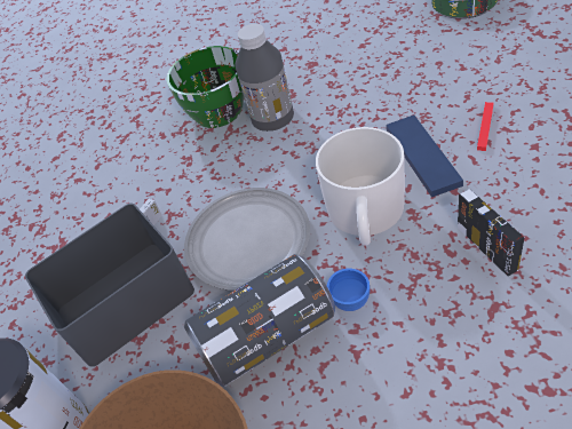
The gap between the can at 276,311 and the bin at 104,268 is 0.052 metres.
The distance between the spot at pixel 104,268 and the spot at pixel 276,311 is 0.226 metres.
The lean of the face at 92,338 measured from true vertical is 0°.
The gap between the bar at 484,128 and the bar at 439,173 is 0.036 metres.
